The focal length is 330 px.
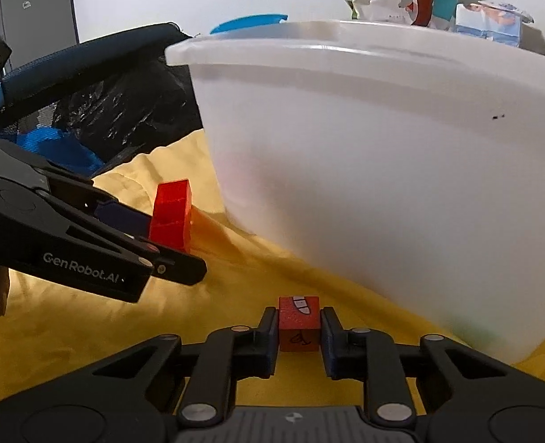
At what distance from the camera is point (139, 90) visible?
0.858 m

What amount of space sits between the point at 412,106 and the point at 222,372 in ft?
0.342

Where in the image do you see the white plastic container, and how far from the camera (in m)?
(415, 186), 0.126 m

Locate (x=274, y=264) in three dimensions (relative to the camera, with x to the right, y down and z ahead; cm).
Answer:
(0.1, 2.7, 21.1)

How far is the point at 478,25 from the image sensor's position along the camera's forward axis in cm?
34.7

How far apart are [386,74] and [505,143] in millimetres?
46

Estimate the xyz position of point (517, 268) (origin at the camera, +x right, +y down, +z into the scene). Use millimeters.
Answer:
(99, 18, 108)

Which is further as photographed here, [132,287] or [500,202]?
[132,287]

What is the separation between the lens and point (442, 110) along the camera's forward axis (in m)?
0.099

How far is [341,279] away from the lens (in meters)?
0.192

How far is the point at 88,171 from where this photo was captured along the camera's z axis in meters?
0.820

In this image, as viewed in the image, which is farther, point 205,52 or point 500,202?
point 205,52

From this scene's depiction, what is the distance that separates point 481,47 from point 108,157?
94.0cm

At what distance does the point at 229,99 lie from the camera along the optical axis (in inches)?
6.95

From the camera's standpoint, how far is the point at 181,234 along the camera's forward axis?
0.203m

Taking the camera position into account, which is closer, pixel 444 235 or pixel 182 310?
pixel 444 235

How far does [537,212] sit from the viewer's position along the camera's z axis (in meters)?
0.090

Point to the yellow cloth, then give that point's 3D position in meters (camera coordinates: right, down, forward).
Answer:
(79,339), at (-0.125, 0.073, 0.177)

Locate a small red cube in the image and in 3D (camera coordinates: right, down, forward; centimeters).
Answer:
(299, 323), at (1.1, 4.2, 13.2)

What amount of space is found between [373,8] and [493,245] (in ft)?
1.561
